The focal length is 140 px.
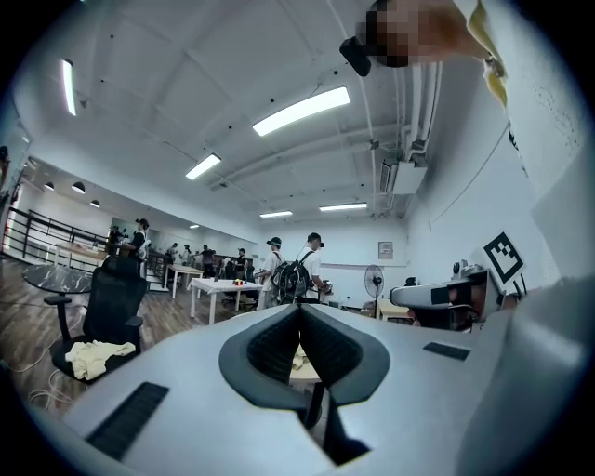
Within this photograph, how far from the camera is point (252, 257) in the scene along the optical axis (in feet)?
23.105

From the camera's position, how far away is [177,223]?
530.1 centimetres

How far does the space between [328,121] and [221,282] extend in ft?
13.405

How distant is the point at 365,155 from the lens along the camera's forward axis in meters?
3.005

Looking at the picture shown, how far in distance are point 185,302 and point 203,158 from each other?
4.324 m

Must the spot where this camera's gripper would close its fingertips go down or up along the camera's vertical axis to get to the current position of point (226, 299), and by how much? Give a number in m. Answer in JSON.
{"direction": "down", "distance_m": 2.024}

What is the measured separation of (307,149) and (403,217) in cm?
452.0

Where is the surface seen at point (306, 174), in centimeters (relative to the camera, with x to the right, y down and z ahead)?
(23.9, -187.8, 396.3)

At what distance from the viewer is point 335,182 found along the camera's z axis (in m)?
4.160

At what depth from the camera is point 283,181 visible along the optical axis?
4405 mm

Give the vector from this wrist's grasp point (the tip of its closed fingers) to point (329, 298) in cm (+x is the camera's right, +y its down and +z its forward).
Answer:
(127.0, 247.7, 527.9)

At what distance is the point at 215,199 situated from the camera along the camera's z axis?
521.5 centimetres

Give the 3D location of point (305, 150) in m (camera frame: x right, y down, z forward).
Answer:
(0.175, -2.145, 3.120)

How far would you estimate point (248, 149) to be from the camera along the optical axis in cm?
325.8

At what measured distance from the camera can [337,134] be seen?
8.538 ft

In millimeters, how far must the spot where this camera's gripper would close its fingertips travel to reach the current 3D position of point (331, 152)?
3498

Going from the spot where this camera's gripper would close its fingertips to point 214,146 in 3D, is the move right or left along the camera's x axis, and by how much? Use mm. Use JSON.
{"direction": "left", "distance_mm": 2322}

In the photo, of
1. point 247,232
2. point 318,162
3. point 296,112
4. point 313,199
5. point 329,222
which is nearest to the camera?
point 296,112

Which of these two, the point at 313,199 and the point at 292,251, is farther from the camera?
the point at 292,251

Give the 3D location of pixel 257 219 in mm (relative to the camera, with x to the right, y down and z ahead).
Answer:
(-2244, -945, 7424)

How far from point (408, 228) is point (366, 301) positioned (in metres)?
3.179

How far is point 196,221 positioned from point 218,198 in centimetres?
134.7

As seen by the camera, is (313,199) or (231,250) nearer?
(313,199)

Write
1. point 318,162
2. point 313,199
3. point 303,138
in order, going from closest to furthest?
point 303,138, point 318,162, point 313,199

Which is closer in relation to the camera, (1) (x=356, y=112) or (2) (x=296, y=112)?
(2) (x=296, y=112)

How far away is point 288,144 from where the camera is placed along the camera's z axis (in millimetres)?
3026

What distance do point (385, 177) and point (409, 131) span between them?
46.45 inches
